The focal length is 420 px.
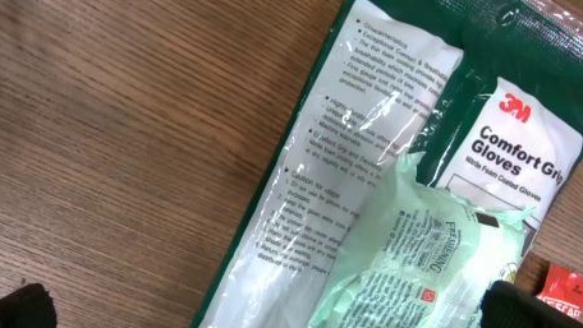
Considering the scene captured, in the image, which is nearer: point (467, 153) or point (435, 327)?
point (435, 327)

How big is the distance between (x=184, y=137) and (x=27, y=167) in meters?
0.07

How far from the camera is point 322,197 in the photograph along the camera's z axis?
0.602 feet

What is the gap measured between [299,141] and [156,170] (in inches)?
2.44

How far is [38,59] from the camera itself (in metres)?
0.16

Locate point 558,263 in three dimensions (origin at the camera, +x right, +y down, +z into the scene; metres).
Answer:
(0.133, 0.050, 0.213)

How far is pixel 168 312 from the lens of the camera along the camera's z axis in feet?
0.59

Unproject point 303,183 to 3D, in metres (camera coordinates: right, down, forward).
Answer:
(0.005, 0.008, 0.182)

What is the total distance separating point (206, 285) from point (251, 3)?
0.404 ft

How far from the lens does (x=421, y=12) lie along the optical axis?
18.1 centimetres

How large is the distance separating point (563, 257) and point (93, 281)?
22.4 cm

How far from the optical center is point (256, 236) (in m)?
0.18

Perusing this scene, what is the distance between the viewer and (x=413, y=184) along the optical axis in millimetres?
173

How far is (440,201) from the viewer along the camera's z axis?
0.17 m

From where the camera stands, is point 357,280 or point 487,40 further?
point 487,40

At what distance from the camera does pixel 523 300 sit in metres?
0.08

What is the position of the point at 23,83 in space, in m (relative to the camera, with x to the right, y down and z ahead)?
(-0.107, -0.032, 0.160)

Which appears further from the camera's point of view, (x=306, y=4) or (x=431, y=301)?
(x=306, y=4)

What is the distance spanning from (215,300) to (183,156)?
6.5 cm

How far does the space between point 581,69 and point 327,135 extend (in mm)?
128

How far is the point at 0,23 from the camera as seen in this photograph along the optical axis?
15.6cm
